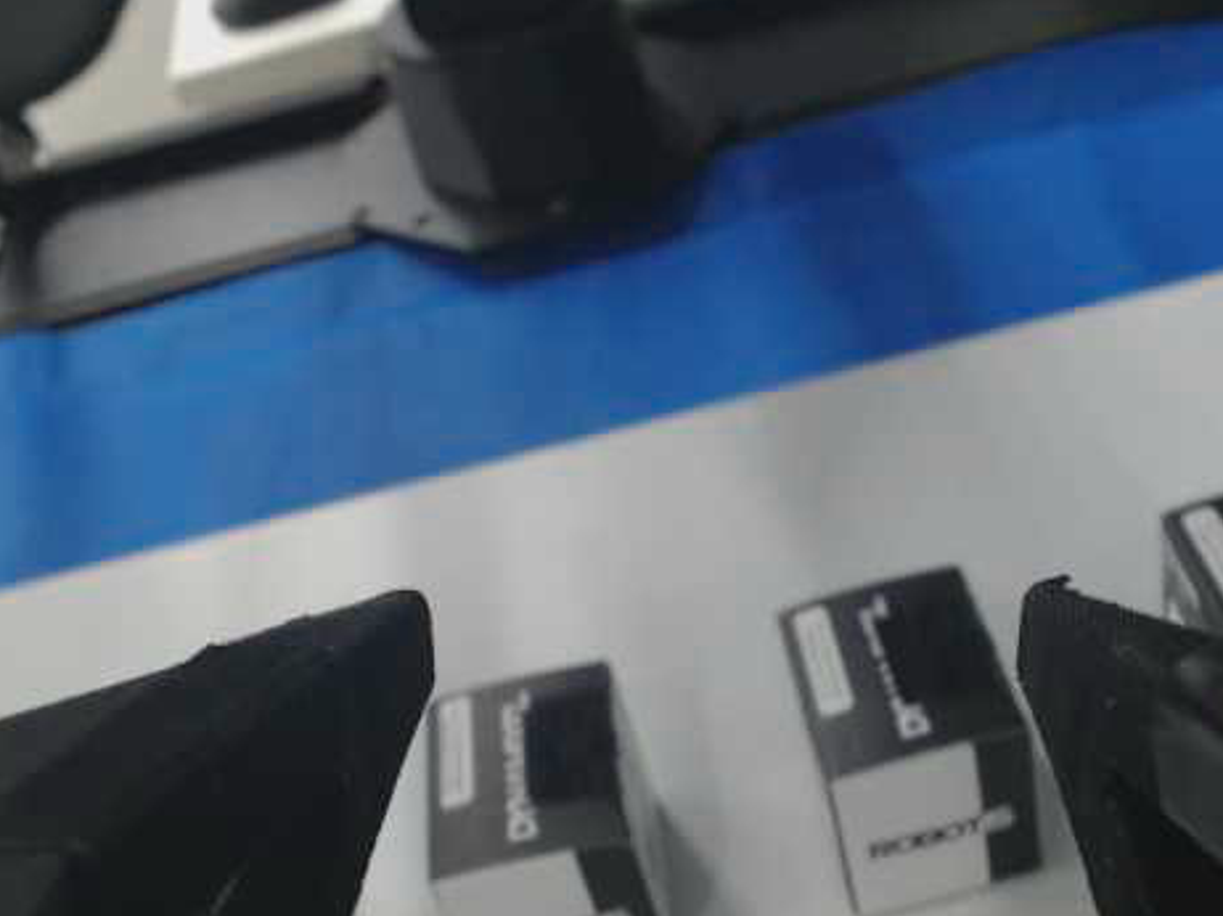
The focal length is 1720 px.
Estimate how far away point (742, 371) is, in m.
0.717
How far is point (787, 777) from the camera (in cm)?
46.3
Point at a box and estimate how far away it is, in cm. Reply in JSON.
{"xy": [909, 705], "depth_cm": 39.8}
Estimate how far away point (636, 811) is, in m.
0.412
